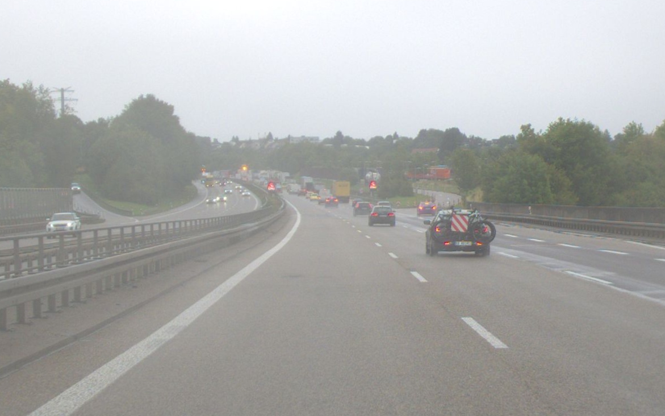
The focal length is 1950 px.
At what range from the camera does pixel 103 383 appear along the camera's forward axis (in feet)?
56.1

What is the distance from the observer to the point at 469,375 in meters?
18.2

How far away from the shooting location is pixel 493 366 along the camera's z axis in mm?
19066

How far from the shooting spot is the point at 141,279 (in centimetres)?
3623

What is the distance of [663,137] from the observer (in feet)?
255

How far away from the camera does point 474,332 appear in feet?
80.4

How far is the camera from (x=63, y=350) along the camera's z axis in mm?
20237

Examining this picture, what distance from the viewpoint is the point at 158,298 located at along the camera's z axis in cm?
3139

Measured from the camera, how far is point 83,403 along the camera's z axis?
50.6 feet
